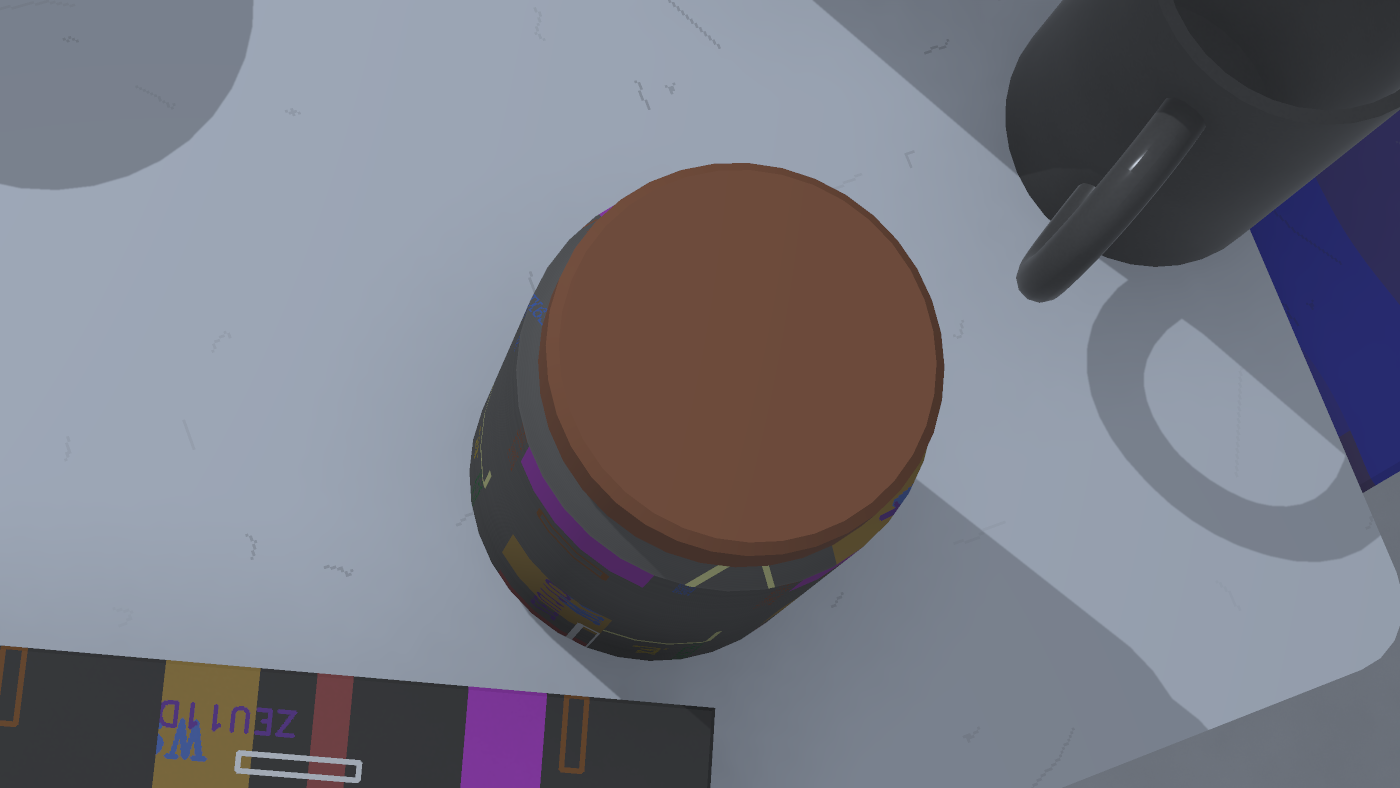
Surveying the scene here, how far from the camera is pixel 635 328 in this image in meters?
0.47

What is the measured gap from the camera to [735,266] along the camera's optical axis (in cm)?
48.1

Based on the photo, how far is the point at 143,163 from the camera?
58.3cm

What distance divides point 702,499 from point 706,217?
2.00 inches

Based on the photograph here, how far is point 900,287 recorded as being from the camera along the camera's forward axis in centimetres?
48.6

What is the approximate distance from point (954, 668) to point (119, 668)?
0.18 m

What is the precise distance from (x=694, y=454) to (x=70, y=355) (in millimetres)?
164

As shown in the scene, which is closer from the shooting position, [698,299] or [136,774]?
[698,299]

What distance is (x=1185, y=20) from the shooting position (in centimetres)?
63.0

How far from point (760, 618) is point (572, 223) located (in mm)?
107

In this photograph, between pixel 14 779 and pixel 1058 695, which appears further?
pixel 1058 695

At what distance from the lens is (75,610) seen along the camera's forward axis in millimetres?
558

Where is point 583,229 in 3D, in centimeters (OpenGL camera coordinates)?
(-2.1, 3.0, -49.8)

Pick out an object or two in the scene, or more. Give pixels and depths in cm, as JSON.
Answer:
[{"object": "mug", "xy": [1186, 121], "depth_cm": 53.4}]

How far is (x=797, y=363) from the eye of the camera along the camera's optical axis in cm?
47.9

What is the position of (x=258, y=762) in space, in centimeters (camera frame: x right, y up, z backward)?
(-8.4, -7.0, -52.1)

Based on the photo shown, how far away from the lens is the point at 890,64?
619 millimetres

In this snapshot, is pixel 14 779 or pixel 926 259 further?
pixel 926 259
